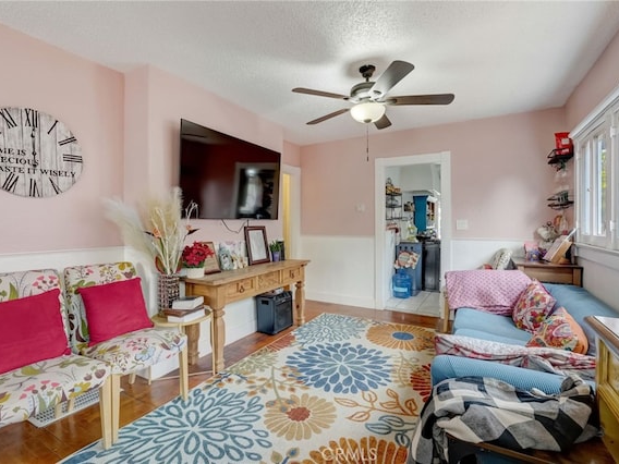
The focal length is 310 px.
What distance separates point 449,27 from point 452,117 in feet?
6.27

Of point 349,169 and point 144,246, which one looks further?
point 349,169

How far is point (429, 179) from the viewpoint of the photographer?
678cm

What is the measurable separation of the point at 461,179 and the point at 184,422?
3846mm

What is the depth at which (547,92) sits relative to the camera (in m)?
3.03

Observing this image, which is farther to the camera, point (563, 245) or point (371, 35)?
point (563, 245)

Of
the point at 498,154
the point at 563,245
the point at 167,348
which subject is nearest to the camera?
the point at 167,348

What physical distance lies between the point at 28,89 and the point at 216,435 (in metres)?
2.57

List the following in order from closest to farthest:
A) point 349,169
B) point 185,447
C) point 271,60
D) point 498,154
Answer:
point 185,447
point 271,60
point 498,154
point 349,169

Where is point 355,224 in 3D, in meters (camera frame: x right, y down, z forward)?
(0.69, -0.11, 4.67)

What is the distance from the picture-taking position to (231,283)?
2728mm

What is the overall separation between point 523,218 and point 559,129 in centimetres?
103

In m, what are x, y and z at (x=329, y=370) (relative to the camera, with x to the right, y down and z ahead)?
(0.17, 1.16, 2.60)

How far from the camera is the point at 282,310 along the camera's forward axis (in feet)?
11.7

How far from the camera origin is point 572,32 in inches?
81.7

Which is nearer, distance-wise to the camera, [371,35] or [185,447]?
[185,447]

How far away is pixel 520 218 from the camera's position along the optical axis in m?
3.66

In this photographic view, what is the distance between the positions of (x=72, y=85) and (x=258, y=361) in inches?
105

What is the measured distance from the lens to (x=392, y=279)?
5126mm

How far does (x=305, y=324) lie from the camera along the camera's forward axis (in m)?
3.79

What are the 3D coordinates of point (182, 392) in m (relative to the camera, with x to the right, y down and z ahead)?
(-0.90, 1.13, 2.20)

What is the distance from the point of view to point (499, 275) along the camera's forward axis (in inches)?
112

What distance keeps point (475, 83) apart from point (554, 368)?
2.50 m
